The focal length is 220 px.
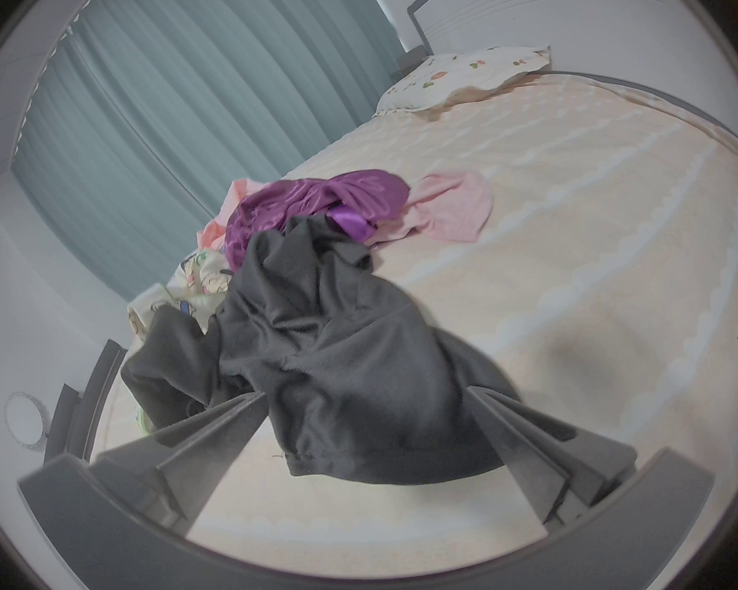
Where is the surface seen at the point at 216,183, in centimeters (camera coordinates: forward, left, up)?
(116.5, 104.2, 75.8)

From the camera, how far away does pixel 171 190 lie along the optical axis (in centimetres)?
107.9

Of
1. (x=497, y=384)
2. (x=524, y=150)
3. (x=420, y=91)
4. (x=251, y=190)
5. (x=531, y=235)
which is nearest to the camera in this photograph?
(x=497, y=384)

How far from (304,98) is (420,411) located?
5.102ft

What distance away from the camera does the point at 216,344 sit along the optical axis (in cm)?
12.9

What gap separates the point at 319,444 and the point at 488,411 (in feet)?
0.292

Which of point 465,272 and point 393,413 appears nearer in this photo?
point 393,413

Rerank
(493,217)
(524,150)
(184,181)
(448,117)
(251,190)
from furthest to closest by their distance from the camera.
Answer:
(184,181)
(448,117)
(251,190)
(524,150)
(493,217)

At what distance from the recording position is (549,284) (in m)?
0.111

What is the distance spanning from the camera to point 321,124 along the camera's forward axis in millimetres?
1102

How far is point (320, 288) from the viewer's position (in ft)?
0.547

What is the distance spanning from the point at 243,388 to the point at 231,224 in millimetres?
223

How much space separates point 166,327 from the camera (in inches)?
4.24

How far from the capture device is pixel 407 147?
35.5 cm

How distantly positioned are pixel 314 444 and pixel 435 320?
0.105m

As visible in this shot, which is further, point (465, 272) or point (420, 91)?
point (420, 91)

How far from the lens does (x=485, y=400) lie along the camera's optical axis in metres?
0.077

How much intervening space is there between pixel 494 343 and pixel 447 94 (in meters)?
0.575

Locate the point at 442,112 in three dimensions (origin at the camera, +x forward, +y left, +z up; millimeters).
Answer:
(407, -182, 437)

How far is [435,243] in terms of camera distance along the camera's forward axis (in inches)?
7.04

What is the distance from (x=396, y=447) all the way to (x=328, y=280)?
0.405ft

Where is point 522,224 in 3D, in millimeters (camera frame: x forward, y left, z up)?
(145, -121, 54)
